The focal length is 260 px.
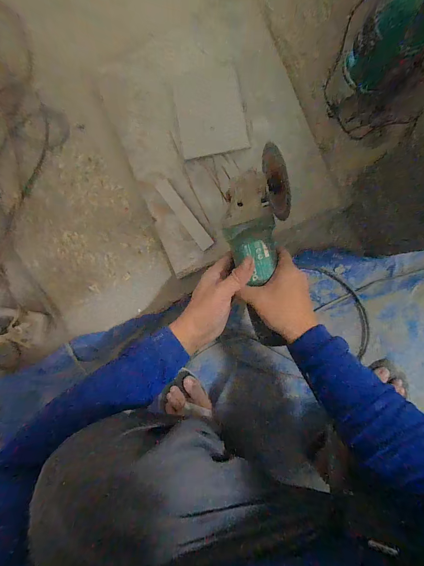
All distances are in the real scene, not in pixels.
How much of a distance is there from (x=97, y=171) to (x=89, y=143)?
0.175ft

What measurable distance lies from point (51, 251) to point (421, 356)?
810 millimetres

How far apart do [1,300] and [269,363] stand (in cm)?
56.8

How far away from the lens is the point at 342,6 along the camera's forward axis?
1.498 feet

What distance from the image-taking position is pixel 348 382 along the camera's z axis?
322 mm

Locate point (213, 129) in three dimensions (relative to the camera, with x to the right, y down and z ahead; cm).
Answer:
(0.4, -28.6, 48.1)

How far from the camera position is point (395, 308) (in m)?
0.552

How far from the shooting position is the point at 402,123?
422mm

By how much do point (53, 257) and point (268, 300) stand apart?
44.3 cm

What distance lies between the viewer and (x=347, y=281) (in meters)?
0.552

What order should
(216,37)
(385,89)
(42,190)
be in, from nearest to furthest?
(385,89) → (216,37) → (42,190)

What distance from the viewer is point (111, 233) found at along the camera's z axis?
20.53 inches

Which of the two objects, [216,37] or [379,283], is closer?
[216,37]

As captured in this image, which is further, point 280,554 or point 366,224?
point 366,224

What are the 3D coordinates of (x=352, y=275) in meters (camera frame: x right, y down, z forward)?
(0.298, -0.015, 0.548)

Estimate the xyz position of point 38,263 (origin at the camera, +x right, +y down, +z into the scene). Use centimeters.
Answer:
(-35.4, -4.0, 52.6)

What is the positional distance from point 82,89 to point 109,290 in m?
0.392

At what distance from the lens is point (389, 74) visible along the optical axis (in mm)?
403

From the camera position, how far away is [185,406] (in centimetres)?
54.1

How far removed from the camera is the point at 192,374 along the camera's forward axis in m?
0.556

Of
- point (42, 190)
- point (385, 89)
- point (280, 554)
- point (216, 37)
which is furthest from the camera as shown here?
point (42, 190)

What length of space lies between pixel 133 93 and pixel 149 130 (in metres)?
0.076
